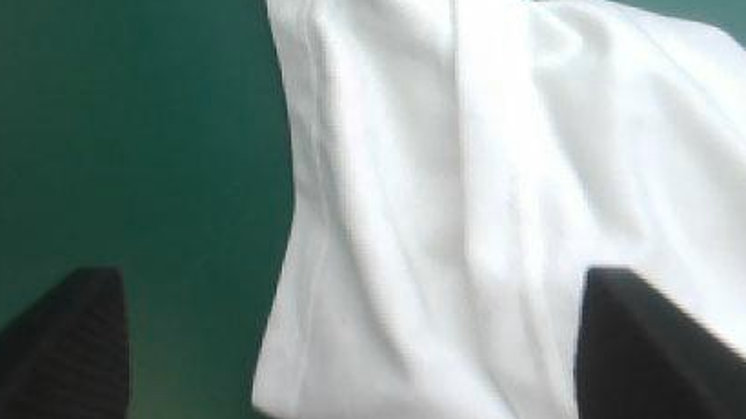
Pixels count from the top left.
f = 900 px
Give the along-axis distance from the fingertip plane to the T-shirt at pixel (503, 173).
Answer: Approximately 6.3 inches.
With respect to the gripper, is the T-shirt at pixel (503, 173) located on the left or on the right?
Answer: Going by the photo, right.
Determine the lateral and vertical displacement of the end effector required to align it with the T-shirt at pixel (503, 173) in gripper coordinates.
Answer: Move the gripper 1.9 inches right and 2.2 inches down.
